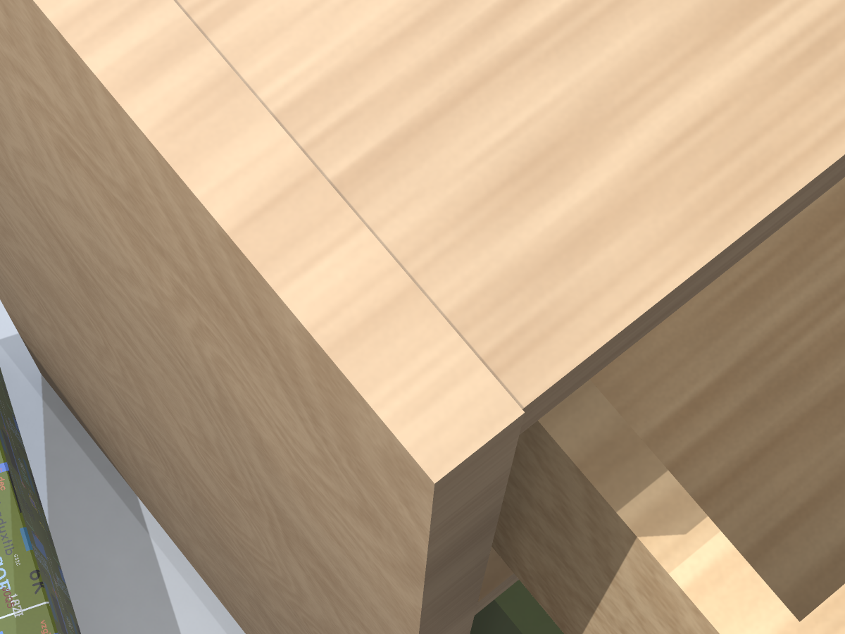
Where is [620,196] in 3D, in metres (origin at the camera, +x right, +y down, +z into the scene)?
(0.021, -0.013, 0.220)

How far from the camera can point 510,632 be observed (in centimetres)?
36.1

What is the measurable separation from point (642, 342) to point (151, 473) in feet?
0.814

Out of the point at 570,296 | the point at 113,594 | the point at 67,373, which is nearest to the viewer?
the point at 570,296

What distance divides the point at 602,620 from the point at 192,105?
0.344ft

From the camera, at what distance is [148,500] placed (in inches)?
25.45

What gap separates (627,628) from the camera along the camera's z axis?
27.8 cm

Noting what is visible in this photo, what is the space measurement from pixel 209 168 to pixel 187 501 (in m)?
0.297

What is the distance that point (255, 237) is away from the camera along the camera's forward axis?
0.713ft

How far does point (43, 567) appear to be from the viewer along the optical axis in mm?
614

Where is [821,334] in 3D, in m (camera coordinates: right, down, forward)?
(0.063, 0.003, 0.332)

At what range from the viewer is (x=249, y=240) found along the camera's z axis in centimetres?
21.7

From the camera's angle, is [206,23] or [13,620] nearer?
[206,23]

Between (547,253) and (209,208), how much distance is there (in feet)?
0.116

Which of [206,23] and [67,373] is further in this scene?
[67,373]

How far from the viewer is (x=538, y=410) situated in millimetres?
220

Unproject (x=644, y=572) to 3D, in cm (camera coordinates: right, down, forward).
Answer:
(2.6, 3.0, 25.0)

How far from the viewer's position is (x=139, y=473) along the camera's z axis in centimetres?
59.9

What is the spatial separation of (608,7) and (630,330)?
1.41 inches

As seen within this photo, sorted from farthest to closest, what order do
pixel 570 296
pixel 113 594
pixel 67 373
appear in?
pixel 113 594
pixel 67 373
pixel 570 296

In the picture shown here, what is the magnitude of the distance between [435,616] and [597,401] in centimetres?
6.1

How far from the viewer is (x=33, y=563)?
599 millimetres

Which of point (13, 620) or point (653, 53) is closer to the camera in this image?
point (653, 53)
